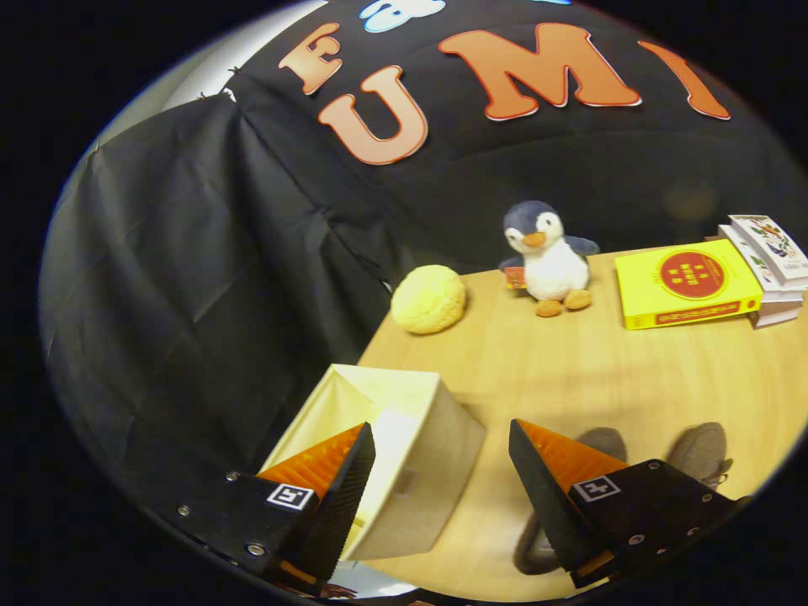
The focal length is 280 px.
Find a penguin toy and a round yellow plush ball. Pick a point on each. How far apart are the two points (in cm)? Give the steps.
Penguin toy: at (551, 260), depth ≈ 44.3 cm
Round yellow plush ball: at (428, 299), depth ≈ 53.3 cm
Difference in the image plane ≈ 22.7 cm
Depth difference = 53.3 − 44.3 = 9.0 cm
Distance = √(difference in the image plane² + depth difference²) = √(22.7² + 9.0²) = 24.4 cm
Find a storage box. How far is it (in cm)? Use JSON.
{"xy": [406, 454], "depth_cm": 21.2}
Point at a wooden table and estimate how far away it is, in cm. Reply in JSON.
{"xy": [566, 370], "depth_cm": 38.7}
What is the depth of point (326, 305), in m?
0.881
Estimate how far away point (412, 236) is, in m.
0.852
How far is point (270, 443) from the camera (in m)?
0.673
